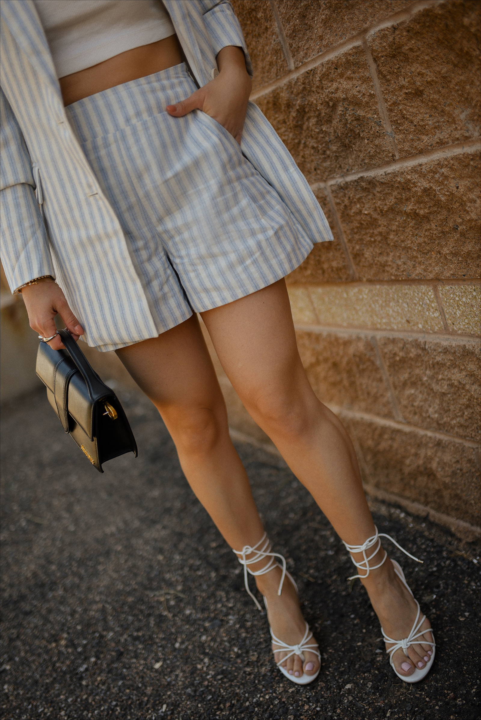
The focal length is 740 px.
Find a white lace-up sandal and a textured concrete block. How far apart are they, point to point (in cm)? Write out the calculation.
White lace-up sandal: pixel (416, 622), depth ≈ 111.1 cm
Textured concrete block: pixel (329, 117), depth ≈ 118.7 cm
Gap in the image plane ≈ 78.9 cm
Depth gap = 118.7 - 111.1 = 7.6 cm
Distance = √(gap in the image plane² + depth gap²) = √(78.9² + 7.6²) = 79.3 cm
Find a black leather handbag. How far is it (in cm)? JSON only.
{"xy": [84, 403], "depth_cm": 99.6}
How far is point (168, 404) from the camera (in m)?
1.082
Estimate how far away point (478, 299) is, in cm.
113.5
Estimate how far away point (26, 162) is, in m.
0.993
